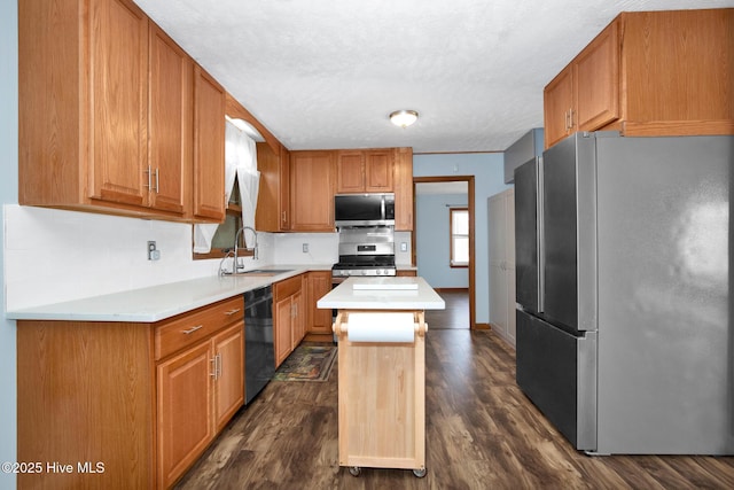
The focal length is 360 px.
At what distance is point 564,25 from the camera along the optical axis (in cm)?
199

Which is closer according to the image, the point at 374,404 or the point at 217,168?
the point at 374,404

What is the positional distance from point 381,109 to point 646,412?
276cm

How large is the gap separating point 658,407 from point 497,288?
247cm

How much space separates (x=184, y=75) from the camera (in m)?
2.19

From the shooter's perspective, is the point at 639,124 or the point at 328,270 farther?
the point at 328,270

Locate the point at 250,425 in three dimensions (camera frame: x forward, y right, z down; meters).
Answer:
(2.28, -0.73, 1.13)

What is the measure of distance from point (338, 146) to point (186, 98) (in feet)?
7.59

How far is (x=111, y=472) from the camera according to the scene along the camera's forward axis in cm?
147

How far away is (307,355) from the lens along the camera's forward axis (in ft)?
12.1

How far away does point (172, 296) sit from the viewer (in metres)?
1.89

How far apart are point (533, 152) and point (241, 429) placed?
141 inches

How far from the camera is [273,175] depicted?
4.21 metres

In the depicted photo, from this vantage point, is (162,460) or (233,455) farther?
(233,455)

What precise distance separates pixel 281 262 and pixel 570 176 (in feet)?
12.1

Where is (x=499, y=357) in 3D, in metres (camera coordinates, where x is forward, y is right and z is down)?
(3.58, 1.30, 1.11)

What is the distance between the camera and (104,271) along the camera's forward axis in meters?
1.95

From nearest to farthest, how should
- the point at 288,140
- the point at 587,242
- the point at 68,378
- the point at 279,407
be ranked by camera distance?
the point at 68,378
the point at 587,242
the point at 279,407
the point at 288,140

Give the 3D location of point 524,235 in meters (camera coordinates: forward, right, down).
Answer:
(2.57, 1.11, -0.06)

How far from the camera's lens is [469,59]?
2.30 meters

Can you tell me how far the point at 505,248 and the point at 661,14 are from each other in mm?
2487

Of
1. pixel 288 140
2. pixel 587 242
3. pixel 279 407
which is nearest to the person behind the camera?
pixel 587 242

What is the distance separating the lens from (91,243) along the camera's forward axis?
73.7 inches
